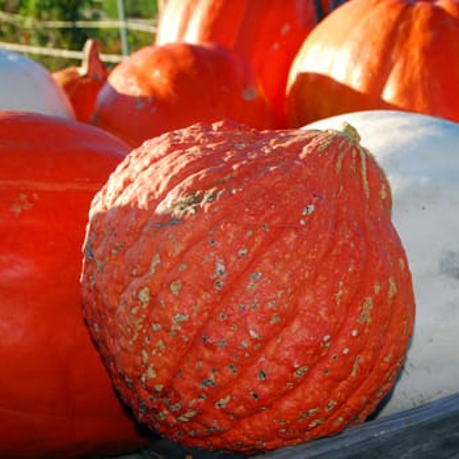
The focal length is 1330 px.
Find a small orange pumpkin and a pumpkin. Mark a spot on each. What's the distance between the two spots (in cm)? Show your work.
Small orange pumpkin: pixel (179, 92), depth ≈ 179.2 cm
Pumpkin: pixel (248, 283), depth ≈ 112.8 cm
Difference in the image plane ≈ 26.1 cm
Depth difference = 179.2 - 112.8 = 66.4 cm
Total distance = sqrt(difference in the image plane^2 + depth difference^2) = sqrt(26.1^2 + 66.4^2) = 71.3 cm
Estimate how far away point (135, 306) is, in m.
1.14
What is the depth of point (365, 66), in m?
1.76
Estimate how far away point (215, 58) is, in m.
1.85
